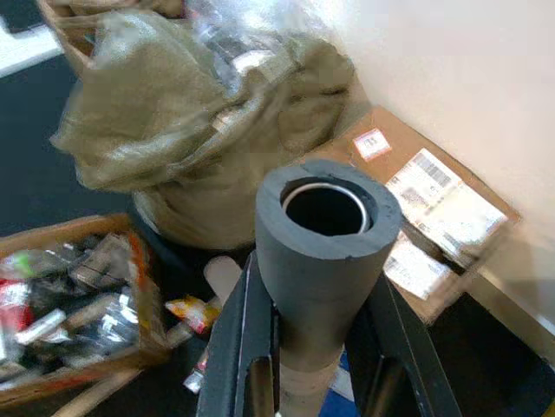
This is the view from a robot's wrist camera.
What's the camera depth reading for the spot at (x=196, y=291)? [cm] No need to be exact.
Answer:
Approximately 88 centimeters.
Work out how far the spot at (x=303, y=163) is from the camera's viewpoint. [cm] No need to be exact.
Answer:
Approximately 8 centimeters.
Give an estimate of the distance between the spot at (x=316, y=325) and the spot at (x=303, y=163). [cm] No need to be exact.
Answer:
Approximately 4 centimeters.
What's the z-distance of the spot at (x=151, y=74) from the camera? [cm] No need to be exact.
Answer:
Approximately 64 centimeters.
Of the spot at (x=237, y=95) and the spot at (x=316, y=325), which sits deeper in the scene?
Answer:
The spot at (x=237, y=95).
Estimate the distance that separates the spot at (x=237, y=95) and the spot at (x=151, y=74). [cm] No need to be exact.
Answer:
Approximately 17 centimeters.
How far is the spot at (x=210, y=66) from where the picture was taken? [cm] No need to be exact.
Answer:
Approximately 73 centimeters.
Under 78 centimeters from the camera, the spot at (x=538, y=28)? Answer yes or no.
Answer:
Yes.
